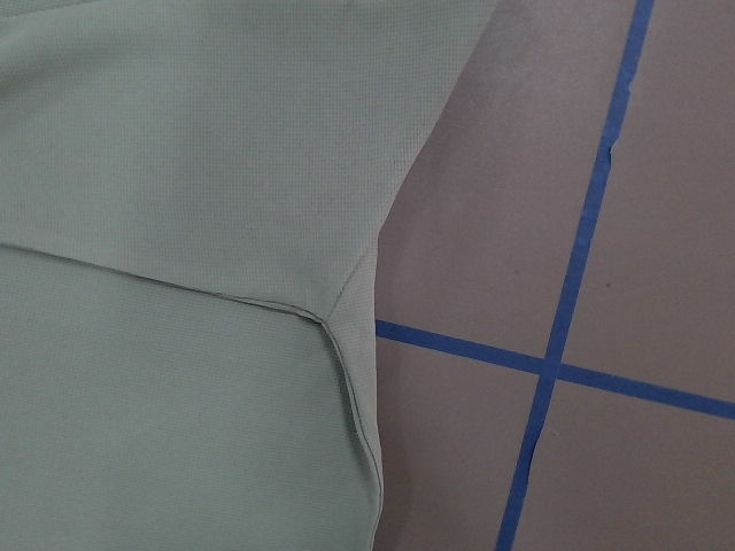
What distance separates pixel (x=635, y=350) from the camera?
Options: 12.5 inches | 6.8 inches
12.5 inches
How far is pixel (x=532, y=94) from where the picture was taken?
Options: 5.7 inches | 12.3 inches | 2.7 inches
12.3 inches
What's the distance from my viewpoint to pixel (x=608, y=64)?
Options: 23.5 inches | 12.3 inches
12.3 inches
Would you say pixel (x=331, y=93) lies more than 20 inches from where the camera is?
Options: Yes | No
No
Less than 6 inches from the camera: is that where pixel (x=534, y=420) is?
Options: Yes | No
No
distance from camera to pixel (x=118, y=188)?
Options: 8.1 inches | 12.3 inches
12.3 inches
